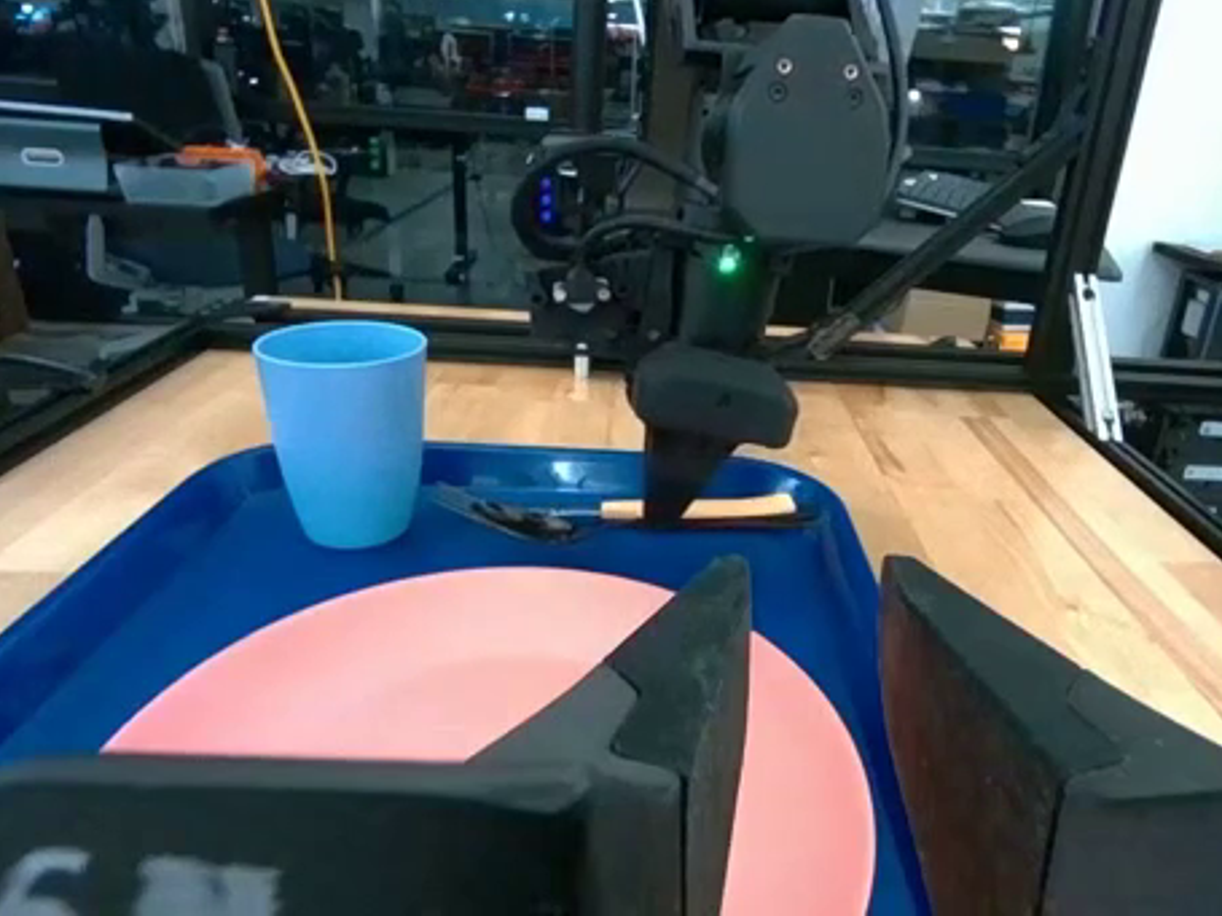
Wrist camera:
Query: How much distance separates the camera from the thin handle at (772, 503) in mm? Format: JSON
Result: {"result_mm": 510}
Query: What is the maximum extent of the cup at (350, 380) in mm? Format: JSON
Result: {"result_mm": 117}
